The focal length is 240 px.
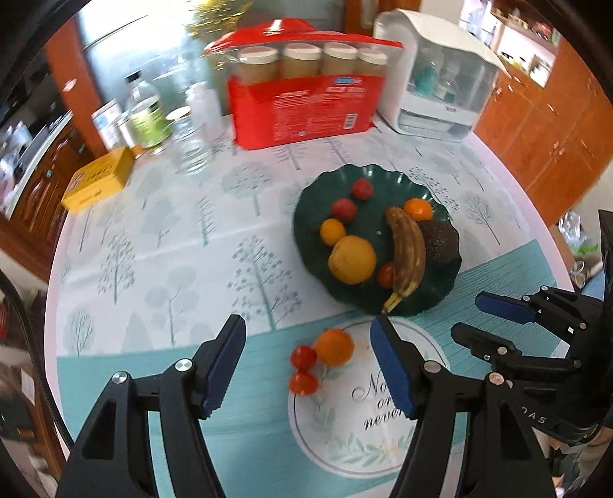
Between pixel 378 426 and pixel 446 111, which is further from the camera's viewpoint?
pixel 446 111

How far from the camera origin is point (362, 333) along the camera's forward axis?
0.851 ft

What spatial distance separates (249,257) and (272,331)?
10.0cm

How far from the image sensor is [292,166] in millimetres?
379

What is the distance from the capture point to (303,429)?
0.207 meters

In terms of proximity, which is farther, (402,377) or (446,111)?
(446,111)

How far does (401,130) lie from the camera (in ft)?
1.443

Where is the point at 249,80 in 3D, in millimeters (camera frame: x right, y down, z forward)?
(-80, -256, 259)

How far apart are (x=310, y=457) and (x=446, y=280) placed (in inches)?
10.71

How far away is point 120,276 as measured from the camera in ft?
0.902

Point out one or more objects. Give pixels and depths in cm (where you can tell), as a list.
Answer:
- avocado (441, 239): 25.7 cm
- yellow box (100, 180)
- white appliance (433, 77): 35.5 cm
- brown-spotted banana (410, 249): 23.2 cm
- dark green scalloped plate (422, 307): 25.1 cm
- mandarin (334, 347): 22.2 cm

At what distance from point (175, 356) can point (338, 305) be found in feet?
0.685

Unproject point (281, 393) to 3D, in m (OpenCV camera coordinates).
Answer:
(-0.026, 0.146, 0.225)

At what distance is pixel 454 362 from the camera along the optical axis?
24.1 centimetres

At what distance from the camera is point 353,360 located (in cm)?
24.5

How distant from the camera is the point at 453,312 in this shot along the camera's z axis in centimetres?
27.2

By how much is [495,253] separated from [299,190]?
360 millimetres

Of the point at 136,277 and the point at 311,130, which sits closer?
the point at 136,277
